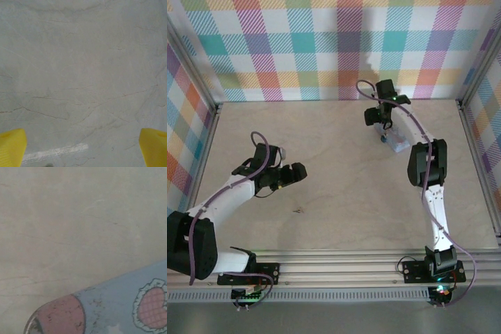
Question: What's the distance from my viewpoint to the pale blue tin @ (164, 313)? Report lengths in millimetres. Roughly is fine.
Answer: 98

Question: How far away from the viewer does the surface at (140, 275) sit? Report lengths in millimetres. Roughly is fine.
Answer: 99

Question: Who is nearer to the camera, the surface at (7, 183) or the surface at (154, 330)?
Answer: surface at (154, 330)

